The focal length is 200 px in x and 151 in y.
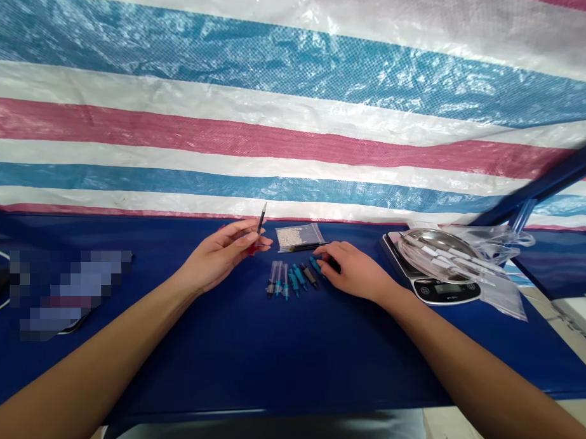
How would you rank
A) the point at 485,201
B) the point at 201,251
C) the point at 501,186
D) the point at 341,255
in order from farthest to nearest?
the point at 485,201, the point at 501,186, the point at 341,255, the point at 201,251

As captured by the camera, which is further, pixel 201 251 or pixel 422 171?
pixel 422 171

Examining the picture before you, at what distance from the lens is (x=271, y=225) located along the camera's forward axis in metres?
0.468

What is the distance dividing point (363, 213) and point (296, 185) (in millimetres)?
186

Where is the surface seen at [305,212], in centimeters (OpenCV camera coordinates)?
(3.3, -2.4, 49.0)

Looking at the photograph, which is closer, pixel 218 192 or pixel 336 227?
pixel 218 192

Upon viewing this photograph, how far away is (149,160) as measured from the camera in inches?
15.92

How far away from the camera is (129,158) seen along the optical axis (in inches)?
15.85

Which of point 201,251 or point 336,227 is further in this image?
point 336,227

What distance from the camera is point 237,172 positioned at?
411 mm

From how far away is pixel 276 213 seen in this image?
19.51 inches

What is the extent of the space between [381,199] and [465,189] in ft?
0.540

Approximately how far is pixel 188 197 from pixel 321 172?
12.22 inches

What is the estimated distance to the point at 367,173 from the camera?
400 mm

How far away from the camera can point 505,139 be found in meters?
0.309

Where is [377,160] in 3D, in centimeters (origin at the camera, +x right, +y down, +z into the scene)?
(15.4, -14.1, 35.1)

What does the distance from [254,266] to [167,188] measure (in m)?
0.297

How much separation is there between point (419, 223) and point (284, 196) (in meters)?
0.350

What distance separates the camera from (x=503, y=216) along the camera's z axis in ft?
1.393

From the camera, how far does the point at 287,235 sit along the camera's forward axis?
1.463 feet

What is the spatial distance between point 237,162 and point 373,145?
0.245 meters

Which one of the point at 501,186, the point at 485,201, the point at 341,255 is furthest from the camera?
the point at 485,201

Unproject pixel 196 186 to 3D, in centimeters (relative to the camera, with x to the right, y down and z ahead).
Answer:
(-20.8, -9.4, 45.0)
